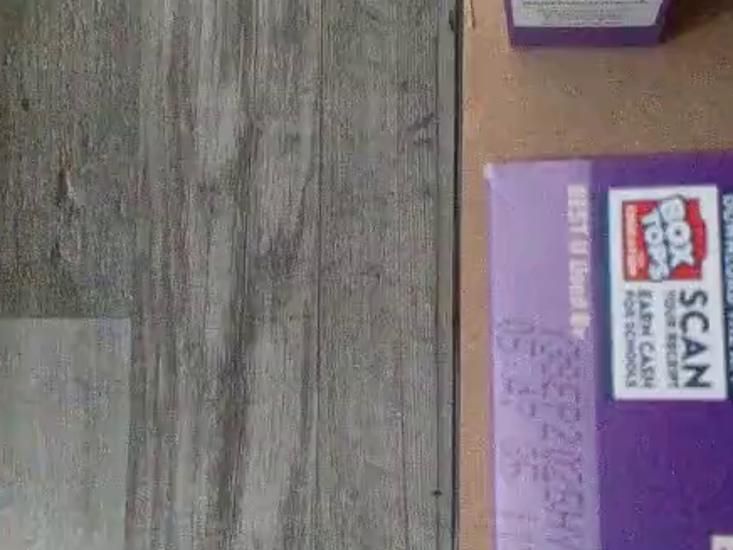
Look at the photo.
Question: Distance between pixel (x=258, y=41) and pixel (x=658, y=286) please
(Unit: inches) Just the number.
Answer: 12.6

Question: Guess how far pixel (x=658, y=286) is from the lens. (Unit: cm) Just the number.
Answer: 12.0

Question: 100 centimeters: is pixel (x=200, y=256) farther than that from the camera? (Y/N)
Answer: N

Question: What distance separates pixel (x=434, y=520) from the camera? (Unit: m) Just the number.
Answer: 0.389

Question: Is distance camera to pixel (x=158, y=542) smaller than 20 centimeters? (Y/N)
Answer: N

